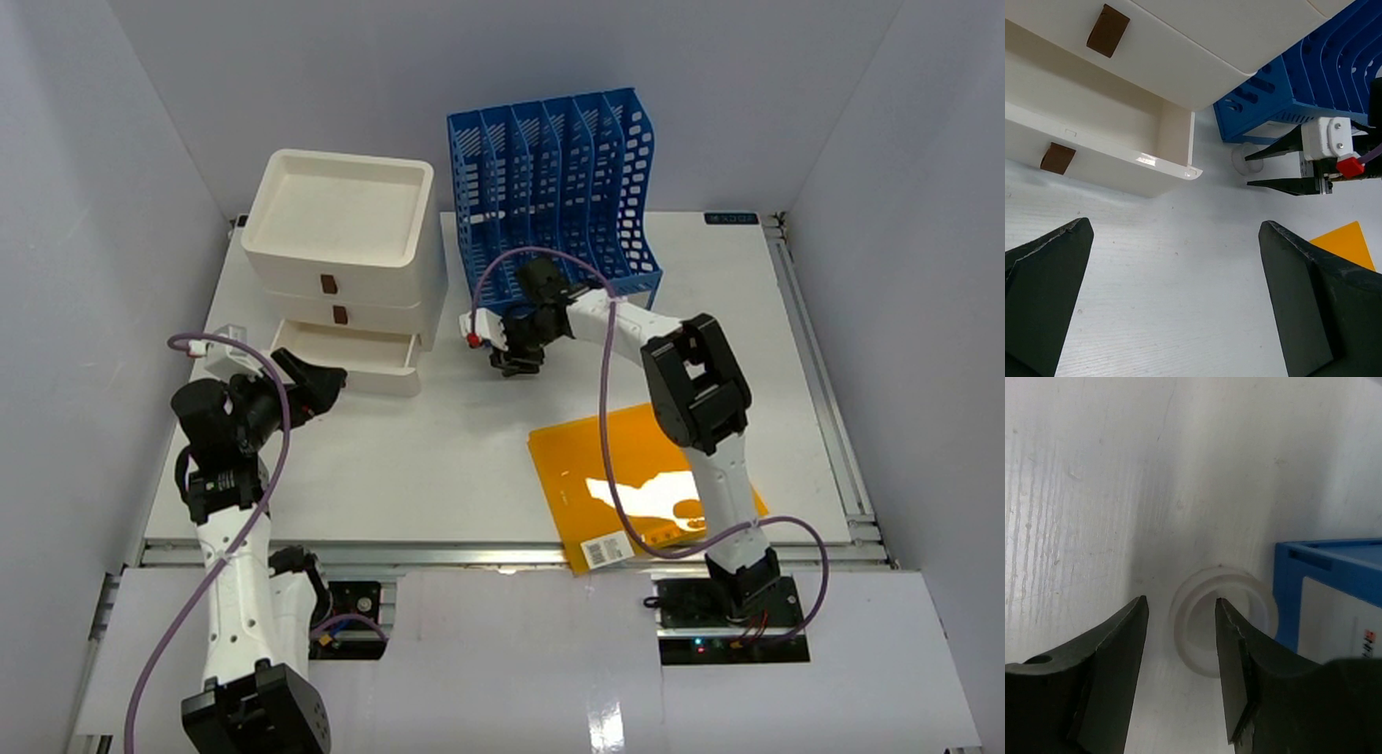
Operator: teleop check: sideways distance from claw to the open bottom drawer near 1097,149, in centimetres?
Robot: left 6.8
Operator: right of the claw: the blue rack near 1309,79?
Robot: yes
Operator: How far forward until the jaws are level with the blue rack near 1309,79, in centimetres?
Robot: 33.2
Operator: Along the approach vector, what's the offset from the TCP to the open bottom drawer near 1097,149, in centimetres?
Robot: 10.6
